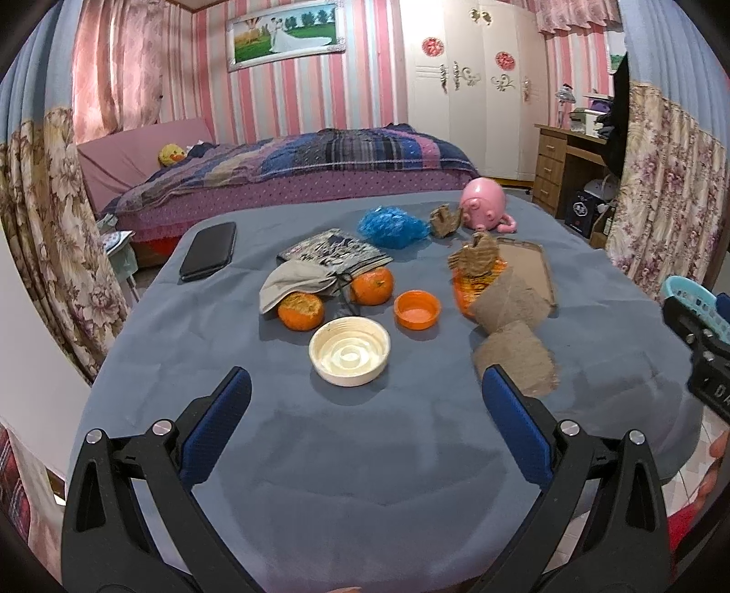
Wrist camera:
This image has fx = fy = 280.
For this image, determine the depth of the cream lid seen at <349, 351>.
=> 0.221 metres from the camera.
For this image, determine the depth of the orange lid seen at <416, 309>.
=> 0.261 metres from the camera.
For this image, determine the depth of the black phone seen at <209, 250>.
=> 0.380 metres from the camera.
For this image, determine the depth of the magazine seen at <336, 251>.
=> 0.339 metres from the camera.
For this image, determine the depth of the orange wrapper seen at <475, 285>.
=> 0.287 metres from the camera.
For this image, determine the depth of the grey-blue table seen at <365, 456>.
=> 0.156 metres from the camera.
